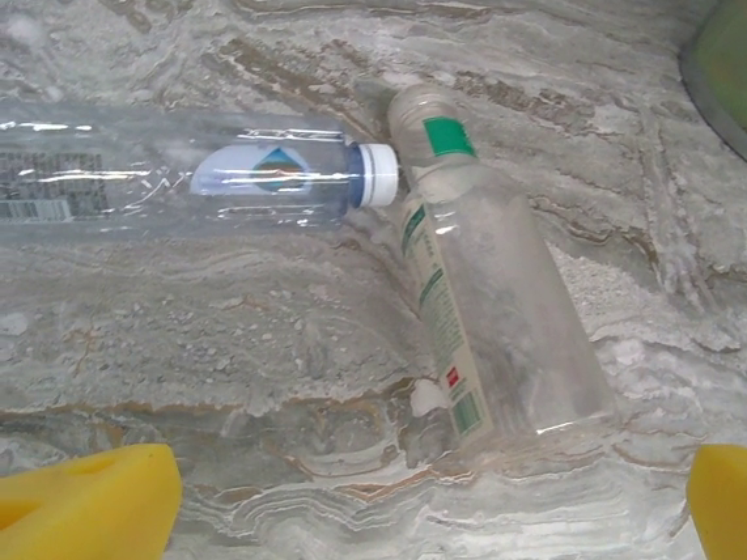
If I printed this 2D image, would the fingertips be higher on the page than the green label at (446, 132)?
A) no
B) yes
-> A)
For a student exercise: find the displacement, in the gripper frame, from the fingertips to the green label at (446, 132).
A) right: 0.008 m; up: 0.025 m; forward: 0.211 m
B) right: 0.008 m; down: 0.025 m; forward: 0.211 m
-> A)
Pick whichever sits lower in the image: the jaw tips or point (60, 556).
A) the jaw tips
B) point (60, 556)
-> B)
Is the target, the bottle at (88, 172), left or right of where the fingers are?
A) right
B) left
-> B)
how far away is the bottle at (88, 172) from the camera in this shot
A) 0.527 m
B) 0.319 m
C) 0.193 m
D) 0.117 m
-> C)
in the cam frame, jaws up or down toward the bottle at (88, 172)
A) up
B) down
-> A)
